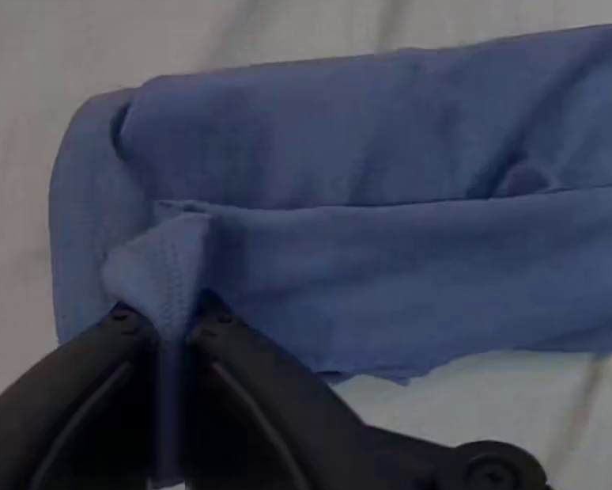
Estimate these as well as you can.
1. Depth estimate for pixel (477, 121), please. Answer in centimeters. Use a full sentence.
From where the picture was taken, pixel (477, 121) is about 17.2 cm away.
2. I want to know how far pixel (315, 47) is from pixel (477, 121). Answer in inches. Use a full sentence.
Measured in 3D, the distance from pixel (315, 47) to pixel (477, 121) is 2.8 in.
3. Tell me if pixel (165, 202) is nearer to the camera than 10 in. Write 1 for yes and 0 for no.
1
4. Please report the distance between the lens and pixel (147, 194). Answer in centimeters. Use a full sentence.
Looking through the camera, pixel (147, 194) is about 14.0 cm away.
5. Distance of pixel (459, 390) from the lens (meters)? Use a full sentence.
Looking through the camera, pixel (459, 390) is about 0.180 m away.
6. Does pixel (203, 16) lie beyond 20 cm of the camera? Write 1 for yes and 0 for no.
0
